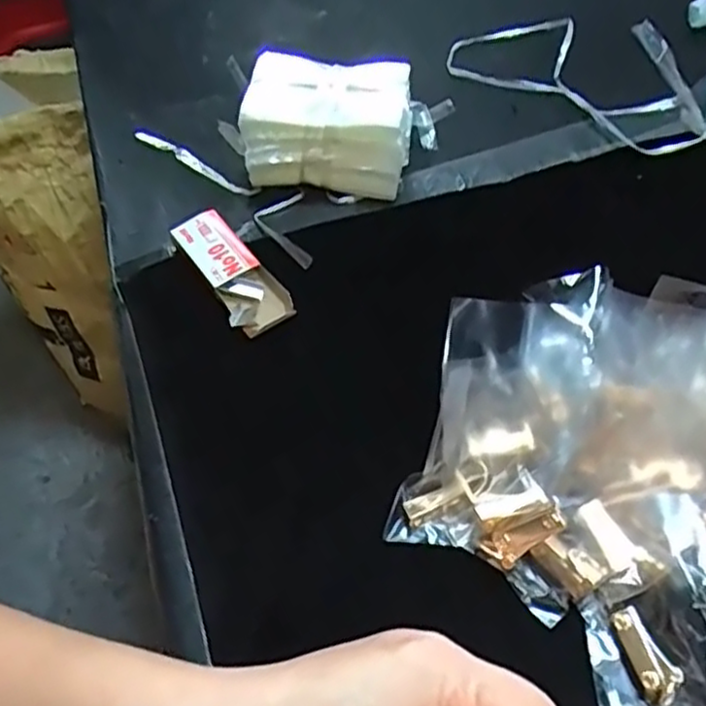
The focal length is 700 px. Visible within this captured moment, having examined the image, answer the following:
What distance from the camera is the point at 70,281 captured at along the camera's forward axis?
0.90m

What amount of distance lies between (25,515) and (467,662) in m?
1.06

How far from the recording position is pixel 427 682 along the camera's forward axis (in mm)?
210

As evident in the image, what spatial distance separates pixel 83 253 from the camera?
2.805 feet

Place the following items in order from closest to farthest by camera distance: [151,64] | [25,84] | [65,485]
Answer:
[151,64]
[25,84]
[65,485]

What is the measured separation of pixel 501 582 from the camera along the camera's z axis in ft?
0.96

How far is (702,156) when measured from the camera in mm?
422

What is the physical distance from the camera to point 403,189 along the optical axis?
42.9cm

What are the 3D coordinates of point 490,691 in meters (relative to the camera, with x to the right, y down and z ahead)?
(0.043, 0.105, 0.216)

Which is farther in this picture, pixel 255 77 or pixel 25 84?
pixel 25 84

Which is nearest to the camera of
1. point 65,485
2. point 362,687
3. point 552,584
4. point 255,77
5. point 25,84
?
point 362,687

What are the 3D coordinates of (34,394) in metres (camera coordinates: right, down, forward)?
(-0.536, 0.070, 1.173)

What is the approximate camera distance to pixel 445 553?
0.997 feet

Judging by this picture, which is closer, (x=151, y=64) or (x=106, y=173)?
(x=106, y=173)

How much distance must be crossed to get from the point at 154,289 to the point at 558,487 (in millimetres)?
236

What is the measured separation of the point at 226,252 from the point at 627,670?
27.5cm

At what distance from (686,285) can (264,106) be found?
25.4cm

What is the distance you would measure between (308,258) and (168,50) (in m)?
0.25

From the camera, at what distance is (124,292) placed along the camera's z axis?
387mm

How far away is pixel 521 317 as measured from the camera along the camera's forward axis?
0.30m

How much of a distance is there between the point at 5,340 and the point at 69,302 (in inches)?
15.86

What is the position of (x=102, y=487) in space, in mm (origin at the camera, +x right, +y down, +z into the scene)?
(-394, 212, 1097)

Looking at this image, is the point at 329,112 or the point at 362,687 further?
the point at 329,112
